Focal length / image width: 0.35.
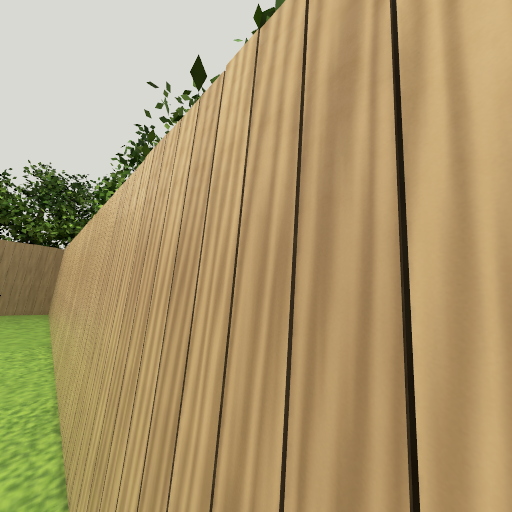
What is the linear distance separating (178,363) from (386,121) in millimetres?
654

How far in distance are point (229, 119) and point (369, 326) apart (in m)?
0.62

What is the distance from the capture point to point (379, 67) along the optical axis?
0.30 meters

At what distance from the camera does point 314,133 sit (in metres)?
0.36

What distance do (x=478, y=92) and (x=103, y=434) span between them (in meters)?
1.39

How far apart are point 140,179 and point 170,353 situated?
1.02m

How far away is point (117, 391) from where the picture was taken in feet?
2.61

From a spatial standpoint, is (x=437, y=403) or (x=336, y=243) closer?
(x=437, y=403)

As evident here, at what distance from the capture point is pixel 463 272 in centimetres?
19.9

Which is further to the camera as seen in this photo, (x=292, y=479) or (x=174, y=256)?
(x=174, y=256)

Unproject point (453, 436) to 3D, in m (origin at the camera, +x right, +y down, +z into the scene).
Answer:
(0.182, 0.166, 0.184)

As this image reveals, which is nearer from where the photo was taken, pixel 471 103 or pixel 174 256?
pixel 471 103

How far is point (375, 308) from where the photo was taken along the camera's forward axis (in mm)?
244

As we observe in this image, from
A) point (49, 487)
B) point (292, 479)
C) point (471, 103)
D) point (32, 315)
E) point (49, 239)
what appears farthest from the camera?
point (49, 239)

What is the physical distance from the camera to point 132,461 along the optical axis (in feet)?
1.98

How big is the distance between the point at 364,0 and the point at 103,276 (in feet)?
5.59

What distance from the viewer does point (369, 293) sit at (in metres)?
0.25

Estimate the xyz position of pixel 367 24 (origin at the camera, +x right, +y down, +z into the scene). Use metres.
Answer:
(0.179, -0.373, 0.322)

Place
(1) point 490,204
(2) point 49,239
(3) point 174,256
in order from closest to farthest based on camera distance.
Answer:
1. (1) point 490,204
2. (3) point 174,256
3. (2) point 49,239

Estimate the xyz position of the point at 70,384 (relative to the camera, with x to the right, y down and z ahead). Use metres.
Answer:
(-1.380, 0.956, 1.489)

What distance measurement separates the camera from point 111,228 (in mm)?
1486

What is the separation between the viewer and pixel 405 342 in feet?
0.76

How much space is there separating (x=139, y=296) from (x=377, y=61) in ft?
3.13
